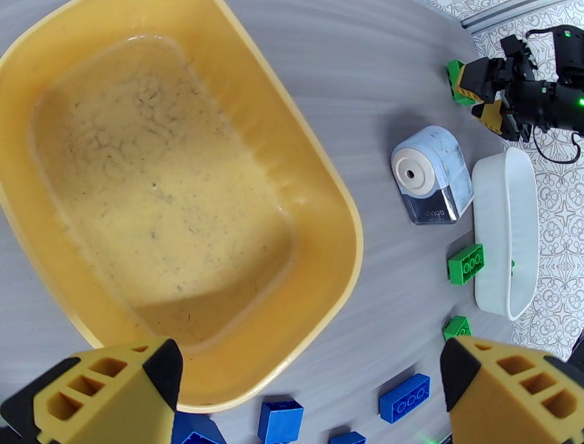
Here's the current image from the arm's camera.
<question>If I want the jaws centered on the yellow tray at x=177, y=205 vertically in the wrist view, how far up or down do I go in mm?</question>
<answer>3 millimeters up</answer>
<question>Alignment to the blue lego at x=408, y=395, two components please: lateral and vertical.
(A) 115 millimeters to the left and 218 millimeters down
(B) 115 millimeters to the right and 218 millimeters up
(C) 115 millimeters to the left and 218 millimeters up
(D) 115 millimeters to the right and 218 millimeters down</question>
<answer>D</answer>
<question>Is the yellow tray leftwards compared to the claw?
(A) No
(B) Yes</question>
<answer>B</answer>
<question>gripper pushed 70 millimeters where it points... still short of the yellow tray?
(A) No
(B) Yes</question>
<answer>B</answer>
<question>Relative to the TCP, is the stray green lego at x=465, y=264 off to the right?
(A) Yes
(B) No</question>
<answer>A</answer>
